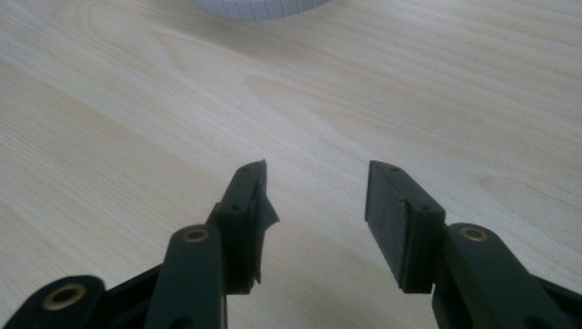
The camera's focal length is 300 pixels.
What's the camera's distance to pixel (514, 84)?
16.3 cm
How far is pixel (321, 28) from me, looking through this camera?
19.3 cm
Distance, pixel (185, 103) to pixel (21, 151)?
11.8 cm
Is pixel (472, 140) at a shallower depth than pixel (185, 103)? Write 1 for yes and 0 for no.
1
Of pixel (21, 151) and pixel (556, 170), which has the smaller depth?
pixel (556, 170)
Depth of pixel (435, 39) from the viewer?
17.9 cm
